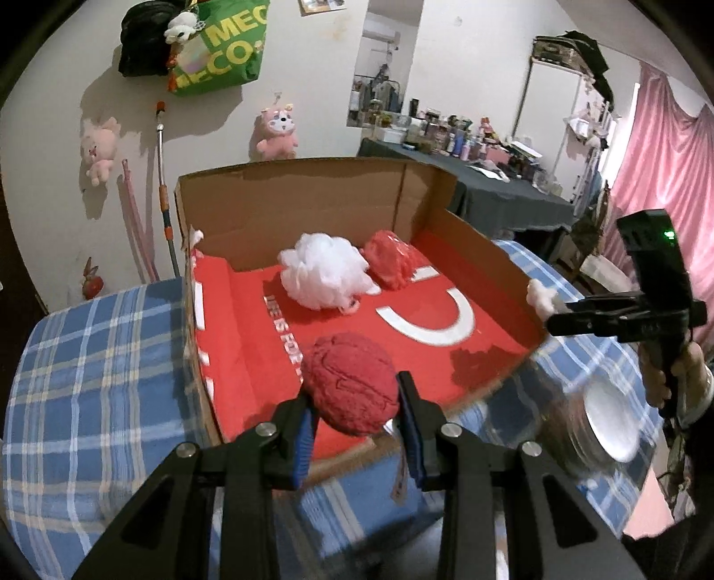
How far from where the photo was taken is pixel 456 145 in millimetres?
1181

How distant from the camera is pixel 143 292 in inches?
10.79

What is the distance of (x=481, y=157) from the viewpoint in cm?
118.3

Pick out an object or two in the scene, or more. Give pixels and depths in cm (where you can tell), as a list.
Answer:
- metal lid (594, 428)
- dark red knitted ball (350, 389): 9.2 cm
- blue plaid cloth (89, 379)
- open red cardboard box (250, 357): 23.2 cm
- red pouf (389, 264): 32.9 cm
- white mesh pouf (324, 277)

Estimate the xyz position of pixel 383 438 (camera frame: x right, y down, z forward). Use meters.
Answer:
(0.018, 0.091, 0.178)

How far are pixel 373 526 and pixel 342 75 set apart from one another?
54.13 inches

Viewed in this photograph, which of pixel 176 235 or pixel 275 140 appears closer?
pixel 275 140

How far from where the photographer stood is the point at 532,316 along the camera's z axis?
0.296 meters

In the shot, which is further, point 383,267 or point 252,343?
point 383,267

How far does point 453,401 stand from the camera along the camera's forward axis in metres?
0.223

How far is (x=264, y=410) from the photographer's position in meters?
0.194

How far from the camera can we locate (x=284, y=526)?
136 millimetres

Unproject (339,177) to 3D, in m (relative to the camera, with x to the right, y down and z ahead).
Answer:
(-0.022, -0.158, 0.301)

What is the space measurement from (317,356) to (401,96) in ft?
4.744

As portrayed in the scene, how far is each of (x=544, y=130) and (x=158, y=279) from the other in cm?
249.1

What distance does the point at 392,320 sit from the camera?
0.298 meters

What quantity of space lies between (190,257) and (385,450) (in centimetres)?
23.8

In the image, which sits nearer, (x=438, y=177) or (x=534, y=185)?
(x=438, y=177)
